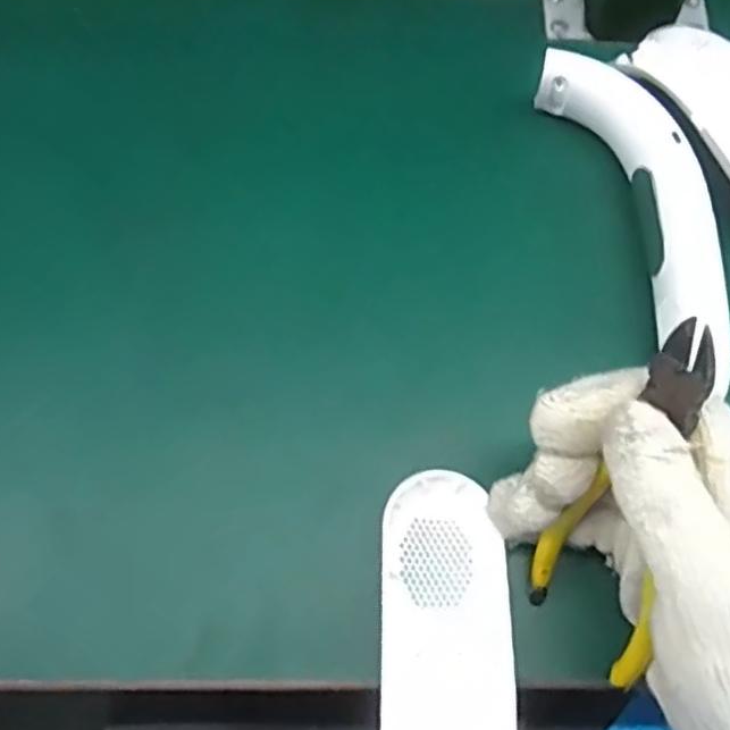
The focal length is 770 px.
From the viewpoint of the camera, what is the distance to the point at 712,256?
340 millimetres

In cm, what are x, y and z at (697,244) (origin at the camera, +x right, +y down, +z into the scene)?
(15.6, -5.6, 34.6)

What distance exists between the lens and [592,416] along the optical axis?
0.270 m

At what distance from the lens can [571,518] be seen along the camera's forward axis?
12.14 inches

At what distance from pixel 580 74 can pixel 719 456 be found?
22.9 cm

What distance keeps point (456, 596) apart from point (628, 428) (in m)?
0.131

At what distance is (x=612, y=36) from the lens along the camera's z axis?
428 millimetres

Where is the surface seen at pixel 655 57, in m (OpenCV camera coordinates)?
(0.163, -0.172, 0.407)

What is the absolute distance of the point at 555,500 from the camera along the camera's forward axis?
29.0 cm

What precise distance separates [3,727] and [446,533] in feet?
3.148

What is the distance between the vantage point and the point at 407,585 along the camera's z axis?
1.119 feet

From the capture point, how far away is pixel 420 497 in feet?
1.152

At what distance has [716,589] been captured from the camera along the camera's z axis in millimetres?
233

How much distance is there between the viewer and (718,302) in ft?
1.096

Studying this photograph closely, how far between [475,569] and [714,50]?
0.294 metres

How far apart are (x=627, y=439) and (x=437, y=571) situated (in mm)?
130

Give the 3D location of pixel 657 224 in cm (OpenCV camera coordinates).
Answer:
(14.5, -6.9, 36.5)

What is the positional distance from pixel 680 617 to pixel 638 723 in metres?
0.345
